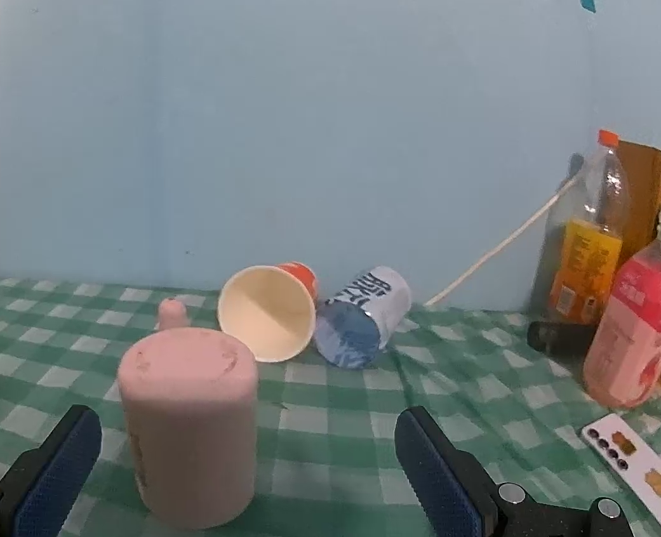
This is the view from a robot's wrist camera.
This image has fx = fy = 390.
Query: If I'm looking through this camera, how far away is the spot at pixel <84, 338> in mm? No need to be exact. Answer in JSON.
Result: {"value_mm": 327}
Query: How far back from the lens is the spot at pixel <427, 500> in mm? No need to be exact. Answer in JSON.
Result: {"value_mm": 85}
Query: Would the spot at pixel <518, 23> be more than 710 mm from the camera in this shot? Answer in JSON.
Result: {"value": false}
